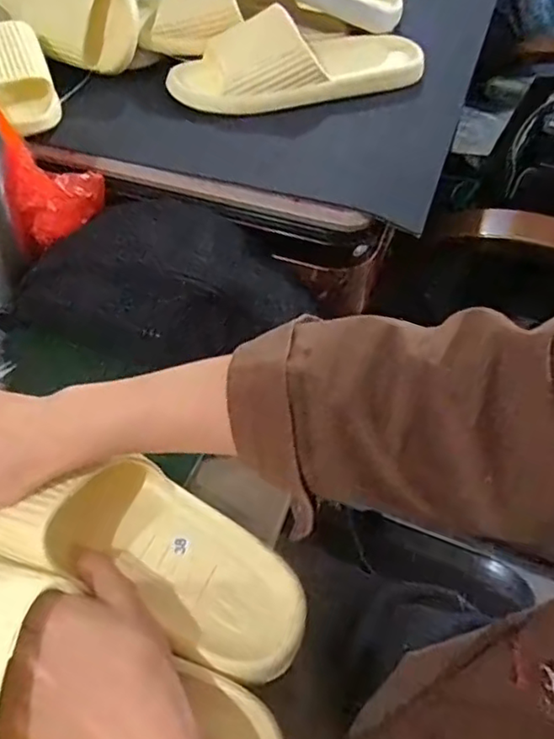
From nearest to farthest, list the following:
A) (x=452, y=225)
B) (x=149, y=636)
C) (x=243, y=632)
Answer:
(x=149, y=636), (x=243, y=632), (x=452, y=225)

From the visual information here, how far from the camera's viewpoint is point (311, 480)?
35.3 centimetres

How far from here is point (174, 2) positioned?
65.4 cm

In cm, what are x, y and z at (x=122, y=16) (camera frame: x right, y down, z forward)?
(-16.5, -37.6, 60.5)

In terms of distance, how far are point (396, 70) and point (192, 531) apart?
1.648 feet

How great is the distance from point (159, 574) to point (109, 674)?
8.3 centimetres

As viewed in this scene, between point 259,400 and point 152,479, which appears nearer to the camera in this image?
point 259,400

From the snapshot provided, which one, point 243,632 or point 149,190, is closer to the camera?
point 243,632

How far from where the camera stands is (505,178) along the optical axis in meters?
1.07

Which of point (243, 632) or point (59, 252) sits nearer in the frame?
point (243, 632)

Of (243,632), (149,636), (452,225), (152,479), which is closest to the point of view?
(149,636)

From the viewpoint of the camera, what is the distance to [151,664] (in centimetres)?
32.5

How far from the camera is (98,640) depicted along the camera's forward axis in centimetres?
32.5

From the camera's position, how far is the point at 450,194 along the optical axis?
3.674ft

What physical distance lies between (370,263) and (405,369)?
0.762ft

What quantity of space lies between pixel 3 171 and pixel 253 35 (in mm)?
295

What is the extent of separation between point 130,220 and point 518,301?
48.7 centimetres

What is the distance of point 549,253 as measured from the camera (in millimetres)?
717

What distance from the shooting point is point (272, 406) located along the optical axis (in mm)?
347

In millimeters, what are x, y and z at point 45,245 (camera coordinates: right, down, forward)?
(-212, -114, 532)

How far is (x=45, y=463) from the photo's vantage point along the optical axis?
35.1 centimetres

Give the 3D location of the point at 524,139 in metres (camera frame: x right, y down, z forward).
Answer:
(0.406, -0.389, 1.038)

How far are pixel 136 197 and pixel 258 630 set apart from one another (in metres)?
0.36
